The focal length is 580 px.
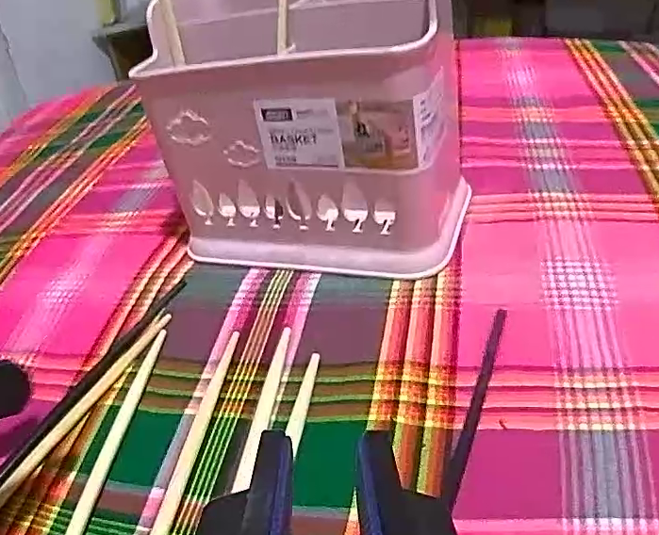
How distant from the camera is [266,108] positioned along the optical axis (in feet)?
0.808

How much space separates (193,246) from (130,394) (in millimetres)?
104

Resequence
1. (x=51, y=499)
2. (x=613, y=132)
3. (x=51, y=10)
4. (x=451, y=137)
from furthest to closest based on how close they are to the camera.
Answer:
(x=51, y=10) > (x=613, y=132) > (x=451, y=137) > (x=51, y=499)

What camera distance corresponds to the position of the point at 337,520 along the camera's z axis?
17.7cm

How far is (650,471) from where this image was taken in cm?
16.6

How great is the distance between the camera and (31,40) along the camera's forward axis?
1.118m

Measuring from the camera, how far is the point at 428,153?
243 millimetres

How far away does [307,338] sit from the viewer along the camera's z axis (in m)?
0.251

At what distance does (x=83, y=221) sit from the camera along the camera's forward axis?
0.384m

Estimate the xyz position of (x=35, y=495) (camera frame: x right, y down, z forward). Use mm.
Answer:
(-120, 91, 201)

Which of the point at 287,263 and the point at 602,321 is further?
the point at 287,263

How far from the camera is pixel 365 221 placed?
0.268 metres

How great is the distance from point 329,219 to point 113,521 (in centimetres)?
16.4

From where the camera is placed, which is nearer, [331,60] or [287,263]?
[331,60]

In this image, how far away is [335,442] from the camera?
0.203 metres

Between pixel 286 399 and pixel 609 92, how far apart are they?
373mm

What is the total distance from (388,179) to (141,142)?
313 mm

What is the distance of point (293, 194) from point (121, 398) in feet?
0.401

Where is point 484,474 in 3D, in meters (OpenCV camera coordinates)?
(0.052, 0.069, 0.182)

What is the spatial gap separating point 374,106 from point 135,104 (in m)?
0.442

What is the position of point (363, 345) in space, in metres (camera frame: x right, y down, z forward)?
(0.014, 0.032, 0.240)

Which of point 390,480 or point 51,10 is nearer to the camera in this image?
point 390,480

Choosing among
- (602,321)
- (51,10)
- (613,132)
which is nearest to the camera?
(602,321)
